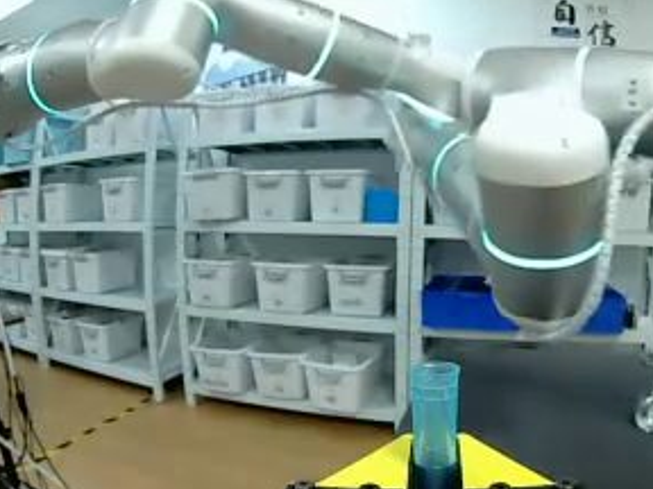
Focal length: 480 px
What's the camera's distance to the point at (114, 399)?
=> 2.42 metres
What's the z-distance of the point at (570, 5) from the camera?
=> 2.14 metres
How far off is the point at (590, 98) from whoever took this picture?
=> 0.33 metres
which one is more distant the point at (114, 358) or the point at (461, 44)
=> the point at (114, 358)
is the point at (114, 417) closer than 1.3 metres to the camera
True or false?
=> false
